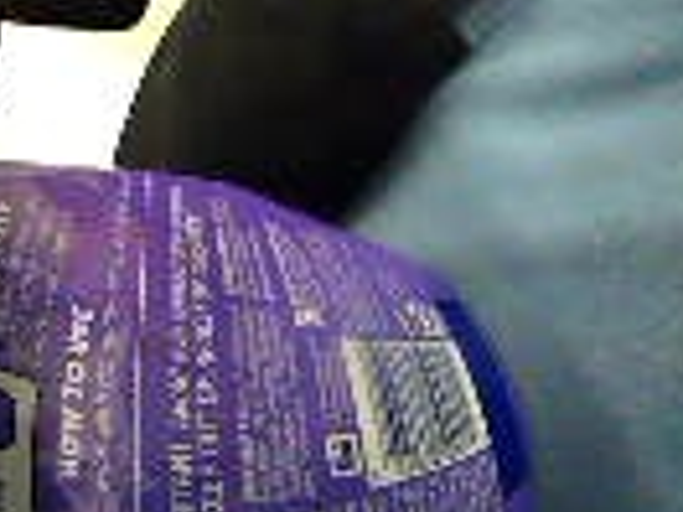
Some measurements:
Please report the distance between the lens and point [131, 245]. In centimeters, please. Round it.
Approximately 7 centimeters.
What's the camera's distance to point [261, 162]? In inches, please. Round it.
Approximately 5 inches.
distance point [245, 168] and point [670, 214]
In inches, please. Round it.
Approximately 5 inches.
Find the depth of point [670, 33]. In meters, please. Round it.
Approximately 0.06 meters.
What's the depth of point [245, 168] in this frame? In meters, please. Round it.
Approximately 0.14 meters.
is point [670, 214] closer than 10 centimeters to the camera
Yes.
